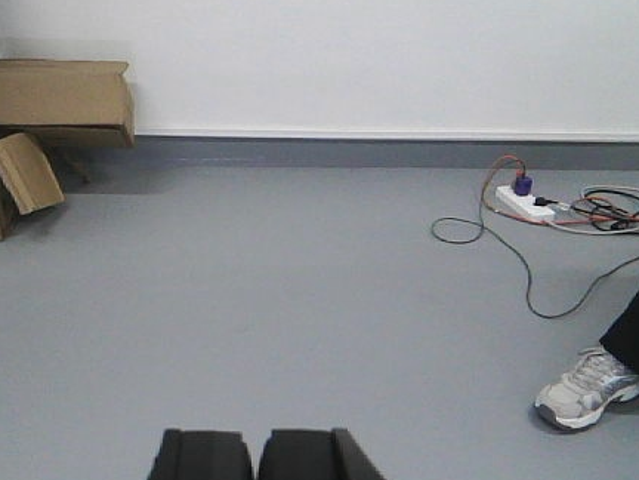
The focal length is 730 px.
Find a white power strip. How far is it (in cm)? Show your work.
Pixel: (524, 208)
Opposite edges: (496, 193), (554, 217)
Span in the image = √((554 - 496)² + (217 - 193)²) = 63 px
Actual span ≈ 19.3 cm
Distance = focal length · actual span / span in the image = 730 · 19.3 / 63 = 223.6 cm
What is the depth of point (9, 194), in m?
2.12
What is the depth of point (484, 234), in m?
2.15
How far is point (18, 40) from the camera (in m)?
2.31
